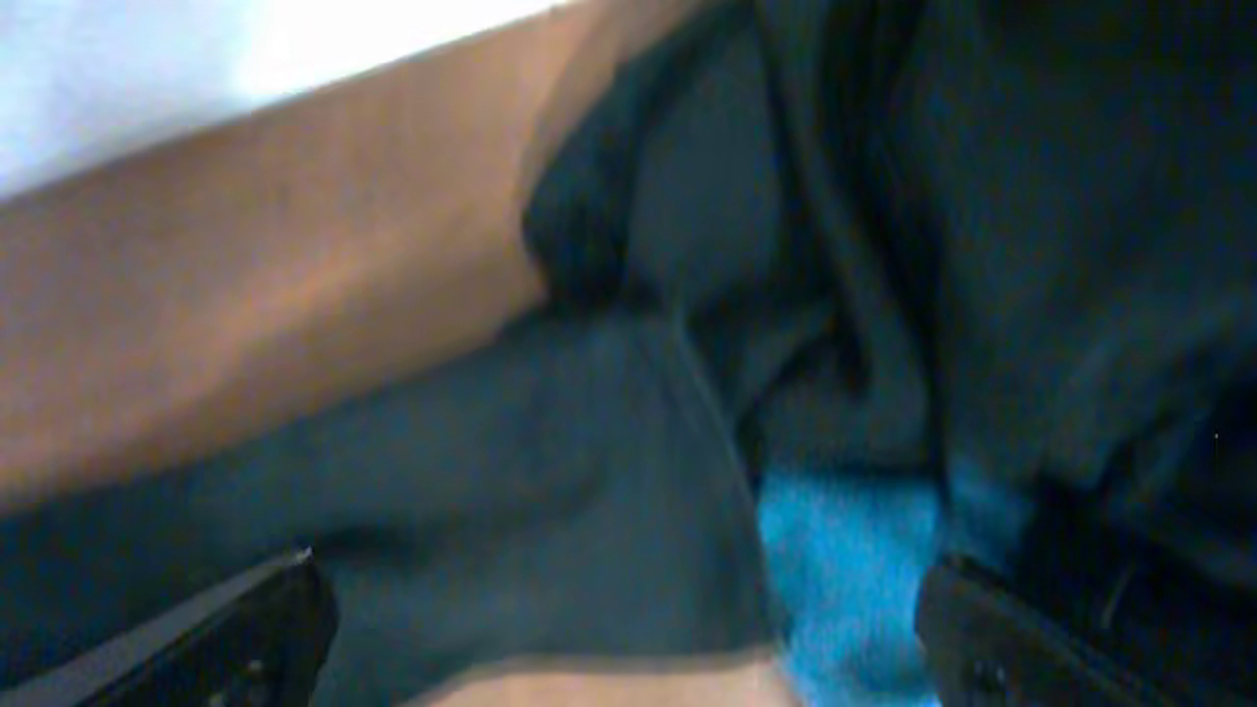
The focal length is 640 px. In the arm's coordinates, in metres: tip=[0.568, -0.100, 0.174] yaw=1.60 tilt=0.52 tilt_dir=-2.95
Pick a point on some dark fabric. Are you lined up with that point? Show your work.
Dark fabric: pixel (513, 499)
Going straight down, the gripper lands at: (659, 479)
Error right in the image ~ -0.055 m
Error up in the image ~ -0.008 m
Image right, in the arm's axes = (cos(yaw), sin(yaw)) = (cos(1.60), sin(1.60)) = (-0.029, 1.000)
Image up, in the arm's axes = (-sin(yaw), cos(yaw)) = (-1.000, -0.029)
Move = error right * image right + error up * image up = -0.055 * (-0.029, 1.000) + (-0.008) * (-1.000, -0.029) = (0.010, -0.055) m
Target = tip + move = (0.568, -0.100) + (0.010, -0.055) = (0.578, -0.155) m
Length of the move = sqrt(0.010**2 + (-0.055)**2) = 0.056 m
Lined up (within 0.02 m)? 0.056 >= 0.02, so no
